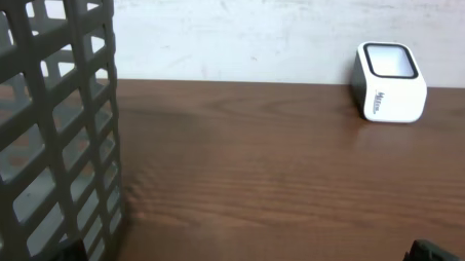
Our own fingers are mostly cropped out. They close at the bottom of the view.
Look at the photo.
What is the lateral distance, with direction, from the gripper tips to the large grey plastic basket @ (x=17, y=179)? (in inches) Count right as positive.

-3.7

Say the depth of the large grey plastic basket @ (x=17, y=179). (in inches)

5.4

